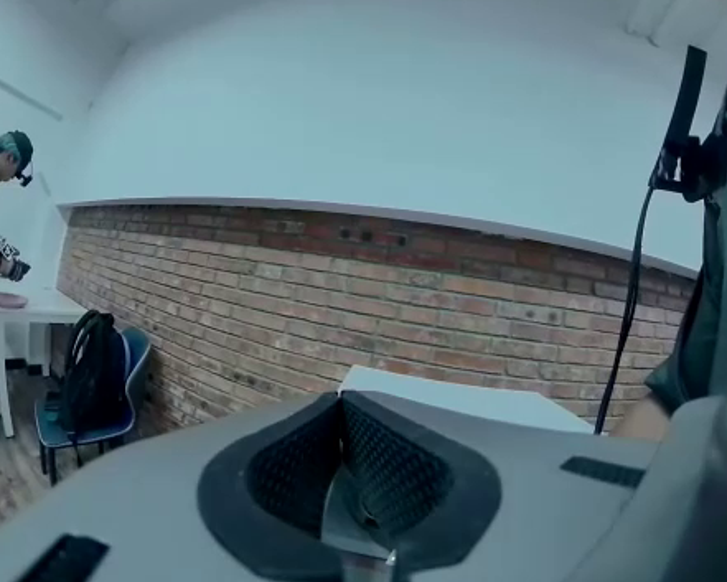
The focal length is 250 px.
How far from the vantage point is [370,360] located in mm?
808

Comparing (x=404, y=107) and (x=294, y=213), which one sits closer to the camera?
(x=404, y=107)

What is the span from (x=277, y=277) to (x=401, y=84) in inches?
32.58

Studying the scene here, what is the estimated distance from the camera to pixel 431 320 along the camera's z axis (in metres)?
0.796

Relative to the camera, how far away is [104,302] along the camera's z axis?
39.36 inches

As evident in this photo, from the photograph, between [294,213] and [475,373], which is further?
[294,213]

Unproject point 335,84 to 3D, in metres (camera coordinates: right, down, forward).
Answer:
(-0.085, -0.758, 0.745)

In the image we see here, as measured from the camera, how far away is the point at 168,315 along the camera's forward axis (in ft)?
3.036

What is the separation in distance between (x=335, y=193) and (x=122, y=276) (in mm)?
1265

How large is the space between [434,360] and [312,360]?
0.404 meters

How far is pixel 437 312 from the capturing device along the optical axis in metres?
0.796

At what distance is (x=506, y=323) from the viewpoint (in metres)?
0.764

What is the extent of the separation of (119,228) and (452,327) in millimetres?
1781

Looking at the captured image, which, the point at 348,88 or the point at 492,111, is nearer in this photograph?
the point at 492,111

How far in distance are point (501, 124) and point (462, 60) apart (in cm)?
32.5

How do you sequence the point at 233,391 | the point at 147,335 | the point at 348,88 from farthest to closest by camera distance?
the point at 147,335
the point at 233,391
the point at 348,88

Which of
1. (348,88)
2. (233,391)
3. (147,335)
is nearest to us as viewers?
(348,88)

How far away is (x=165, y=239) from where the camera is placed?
965mm

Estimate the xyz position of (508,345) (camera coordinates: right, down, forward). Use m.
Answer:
(0.471, 0.178, 0.758)

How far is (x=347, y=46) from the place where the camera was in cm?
75.3

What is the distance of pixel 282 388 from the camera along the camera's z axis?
83.5 cm

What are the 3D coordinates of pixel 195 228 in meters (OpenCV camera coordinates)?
(-0.748, -0.278, 0.943)

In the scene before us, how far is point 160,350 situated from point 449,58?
1.719 meters
